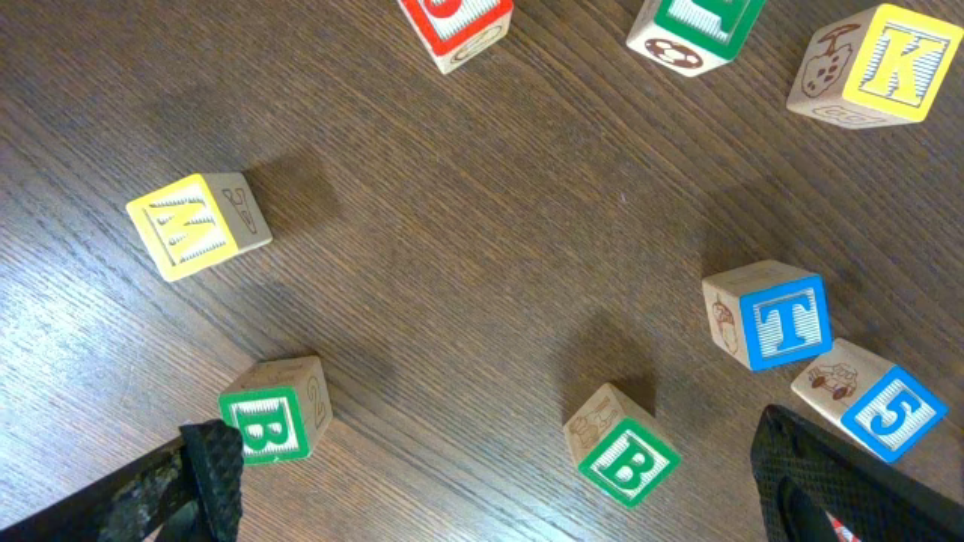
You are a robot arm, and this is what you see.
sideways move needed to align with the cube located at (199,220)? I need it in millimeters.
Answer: 97 mm to the left
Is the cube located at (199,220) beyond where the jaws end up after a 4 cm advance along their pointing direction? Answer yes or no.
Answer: Yes
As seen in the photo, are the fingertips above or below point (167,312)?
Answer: Below
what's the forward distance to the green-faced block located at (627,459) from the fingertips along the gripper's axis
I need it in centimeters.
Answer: About 6.5 cm
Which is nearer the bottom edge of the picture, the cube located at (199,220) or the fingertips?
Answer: The fingertips
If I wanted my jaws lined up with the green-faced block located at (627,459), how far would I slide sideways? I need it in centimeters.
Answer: 5.6 cm to the right
